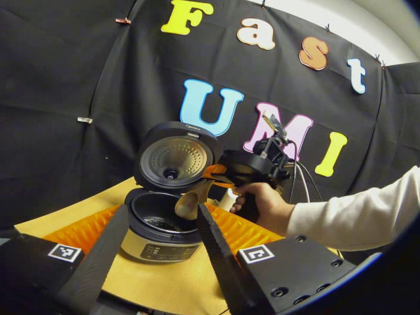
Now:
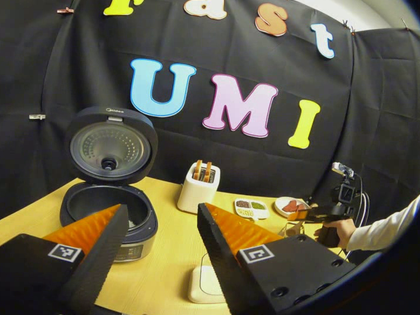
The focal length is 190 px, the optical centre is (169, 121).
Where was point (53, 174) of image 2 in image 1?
[89, 177]
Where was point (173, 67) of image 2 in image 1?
[223, 91]
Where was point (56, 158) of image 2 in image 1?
[96, 162]
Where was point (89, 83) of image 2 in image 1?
[142, 96]
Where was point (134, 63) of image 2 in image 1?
[187, 83]
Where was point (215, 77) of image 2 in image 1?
[259, 105]
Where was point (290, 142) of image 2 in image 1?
[317, 169]
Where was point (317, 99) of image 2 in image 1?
[346, 132]
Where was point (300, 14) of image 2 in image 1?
[339, 49]
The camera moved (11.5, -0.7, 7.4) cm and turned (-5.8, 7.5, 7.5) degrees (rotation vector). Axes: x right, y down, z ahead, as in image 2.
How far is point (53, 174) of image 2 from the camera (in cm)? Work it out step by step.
Same point in image 1: (89, 177)
Lens distortion: too large to triangulate
Depth ≈ 95.0 cm
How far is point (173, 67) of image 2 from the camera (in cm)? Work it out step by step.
Same point in image 1: (223, 91)
Lens distortion: too large to triangulate
Depth ≈ 94.4 cm
